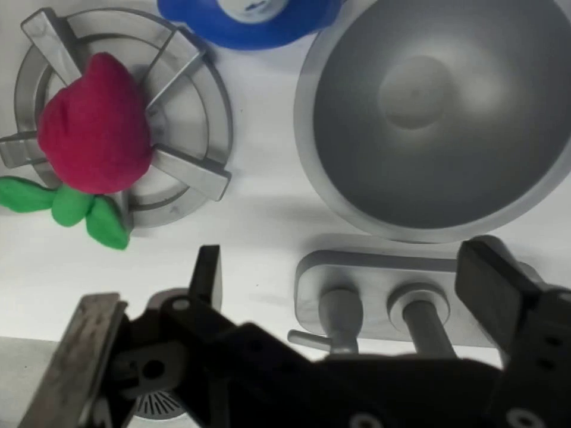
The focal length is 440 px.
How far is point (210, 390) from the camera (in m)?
0.10
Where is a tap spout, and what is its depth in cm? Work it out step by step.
Pixel: (428, 328)
Edge pixels: (412, 338), (442, 325)
Apparent size = sqrt((442 - 412)^2 + (338 - 325)^2) = 33 px
True size ≈ 1.9 cm
Distance from the camera = focal length * true size / apparent size = 440 * 1.9 / 33 = 25.3 cm
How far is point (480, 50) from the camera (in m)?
0.24
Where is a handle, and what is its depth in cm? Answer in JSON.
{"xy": [340, 313], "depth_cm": 26.3}
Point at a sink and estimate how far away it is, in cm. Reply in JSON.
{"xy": [417, 196], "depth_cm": 26.8}
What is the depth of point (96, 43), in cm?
24.5
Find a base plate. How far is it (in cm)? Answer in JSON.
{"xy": [374, 301], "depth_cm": 28.2}
